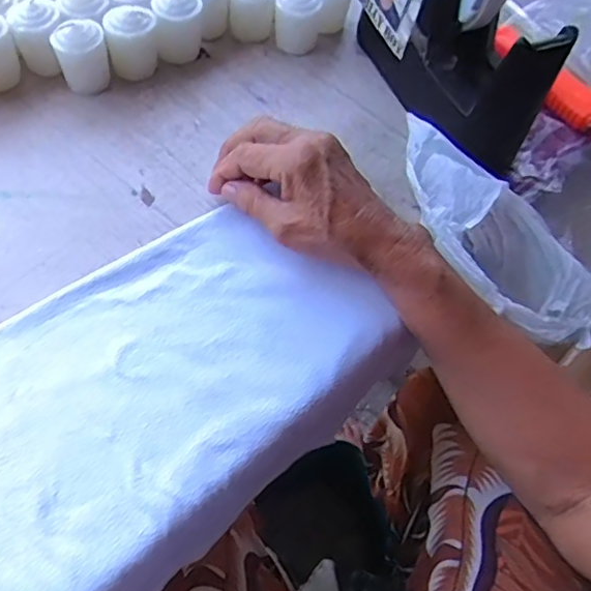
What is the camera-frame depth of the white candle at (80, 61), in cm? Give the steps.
Edges: (81, 19), (81, 95)
True size parallel to the image plane ≈ 5.7 cm
Apparent size = 95 - 19 = 76 px
Focal length ≈ 580 px
Depth = focal length * true size / apparent size = 580 * 5.7 / 76 = 43.5 cm
